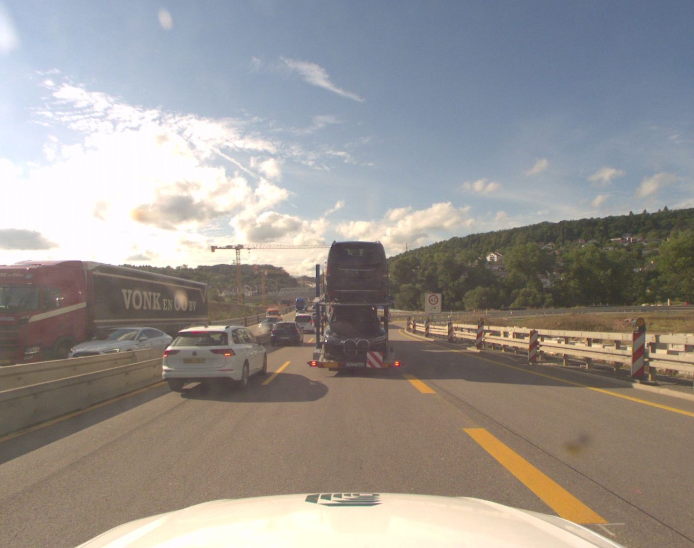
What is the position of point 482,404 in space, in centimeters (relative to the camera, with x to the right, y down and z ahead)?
(244, 233, 804)

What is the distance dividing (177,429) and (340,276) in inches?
291

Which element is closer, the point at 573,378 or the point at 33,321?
the point at 573,378

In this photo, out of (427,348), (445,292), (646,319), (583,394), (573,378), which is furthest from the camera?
(646,319)

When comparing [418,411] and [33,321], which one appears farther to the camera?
[33,321]

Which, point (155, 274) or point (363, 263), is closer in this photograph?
point (363, 263)

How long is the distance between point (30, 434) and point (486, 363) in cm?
1322

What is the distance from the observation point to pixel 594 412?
7.28m

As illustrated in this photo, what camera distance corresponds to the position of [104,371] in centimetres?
1041

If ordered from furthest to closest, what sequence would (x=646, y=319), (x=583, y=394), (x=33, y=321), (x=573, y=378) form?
(x=646, y=319) → (x=33, y=321) → (x=573, y=378) → (x=583, y=394)

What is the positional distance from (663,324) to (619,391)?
7060 cm

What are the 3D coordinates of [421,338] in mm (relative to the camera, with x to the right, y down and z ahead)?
(5413, 4674, 32882)

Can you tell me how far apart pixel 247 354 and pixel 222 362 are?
1.34 m

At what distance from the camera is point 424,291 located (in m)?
36.3

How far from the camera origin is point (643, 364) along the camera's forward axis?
10.4 m

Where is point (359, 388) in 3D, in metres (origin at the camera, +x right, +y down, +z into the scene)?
(0.28, 2.53, 9.93)

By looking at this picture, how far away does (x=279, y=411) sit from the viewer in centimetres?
747

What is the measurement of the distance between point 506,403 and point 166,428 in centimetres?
577

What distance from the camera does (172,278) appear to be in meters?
25.8

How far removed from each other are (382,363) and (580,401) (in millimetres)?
5070

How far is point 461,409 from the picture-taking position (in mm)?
7534

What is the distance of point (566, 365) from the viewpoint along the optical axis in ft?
47.1

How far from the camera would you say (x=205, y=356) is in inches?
355
